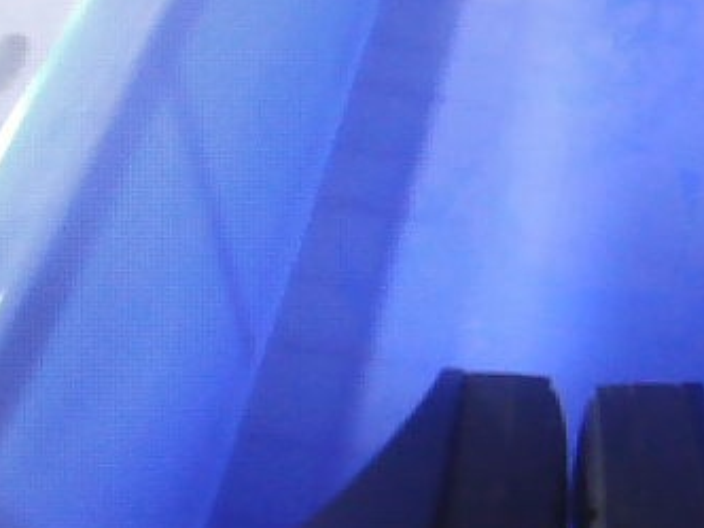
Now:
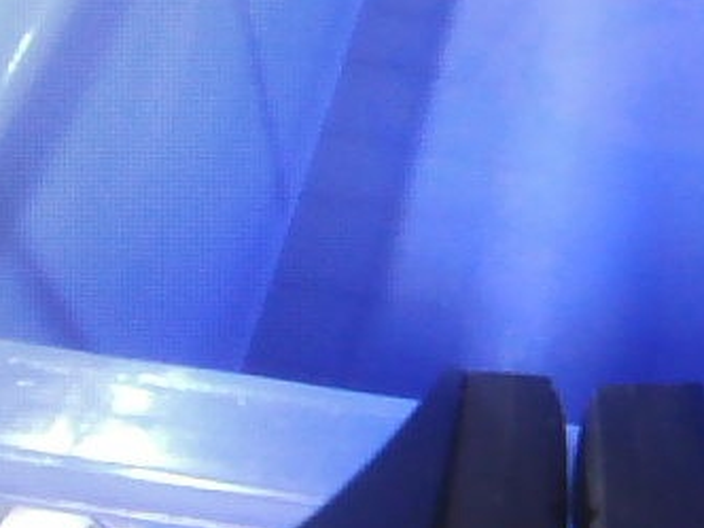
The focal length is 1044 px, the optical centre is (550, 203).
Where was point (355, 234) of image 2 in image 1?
[321, 382]
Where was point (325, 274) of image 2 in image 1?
[290, 425]
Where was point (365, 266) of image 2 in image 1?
[330, 415]
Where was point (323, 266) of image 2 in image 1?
[288, 416]
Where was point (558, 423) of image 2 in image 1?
on the gripper
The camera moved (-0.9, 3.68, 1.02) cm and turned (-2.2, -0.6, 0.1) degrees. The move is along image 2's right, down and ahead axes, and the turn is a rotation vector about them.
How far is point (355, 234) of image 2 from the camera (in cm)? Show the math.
Match in image 1: (321, 382)
Lens distortion: small
With the camera's turn undone = (321, 382) rotated by (2.2, 0.6, -0.1) degrees = (334, 341)
Shift in y = 341 - 234 = 107 px
Pixels from centre = 341 - 203 = 138 px
Depth = (focal length * move down - pixels from centre * move ahead) / shift = (1044 * 3.68 - 138 * 1.02) / 107 = (3841.92 - 140.76) / 107 = 3701.16 / 107 = 34.6 cm
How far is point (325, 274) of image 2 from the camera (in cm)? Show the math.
Match in image 1: (290, 425)
Lens distortion: small
With the camera's turn undone = (290, 425) rotated by (2.2, 0.6, -0.1) degrees = (304, 383)
Shift in y = 383 - 274 = 109 px
Pixels from centre = 383 - 203 = 180 px
Depth = (focal length * move down - pixels from centre * move ahead) / shift = (1044 * 3.68 - 180 * 1.02) / 109 = (3841.92 - 183.6) / 109 = 3658.32 / 109 = 33.6 cm
